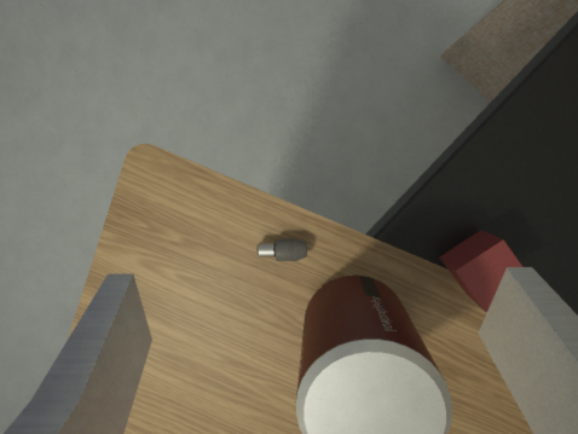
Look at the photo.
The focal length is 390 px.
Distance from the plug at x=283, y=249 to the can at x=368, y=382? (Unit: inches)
4.4in
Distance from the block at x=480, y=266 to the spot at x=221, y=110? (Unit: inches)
34.3in
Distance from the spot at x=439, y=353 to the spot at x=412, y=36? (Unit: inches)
33.9in
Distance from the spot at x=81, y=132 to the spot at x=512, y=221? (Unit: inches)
42.4in
